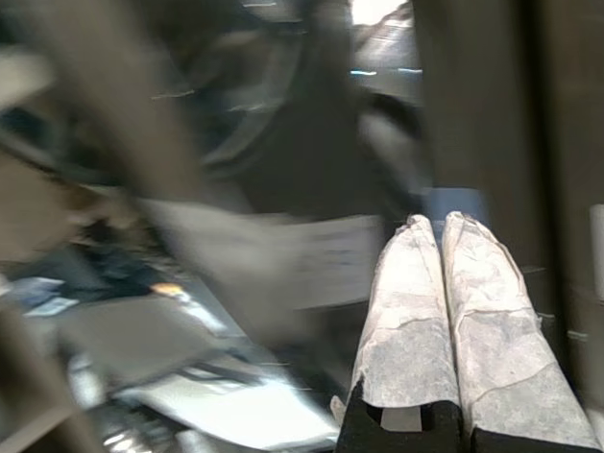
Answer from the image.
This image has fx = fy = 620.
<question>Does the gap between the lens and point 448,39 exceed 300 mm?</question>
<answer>Yes.</answer>
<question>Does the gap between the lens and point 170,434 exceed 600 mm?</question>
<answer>Yes.</answer>
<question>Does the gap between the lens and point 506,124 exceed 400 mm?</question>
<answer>Yes.</answer>
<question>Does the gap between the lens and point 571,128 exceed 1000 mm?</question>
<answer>No.</answer>
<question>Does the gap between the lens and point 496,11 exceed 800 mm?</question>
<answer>No.</answer>
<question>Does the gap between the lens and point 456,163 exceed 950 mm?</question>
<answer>No.</answer>
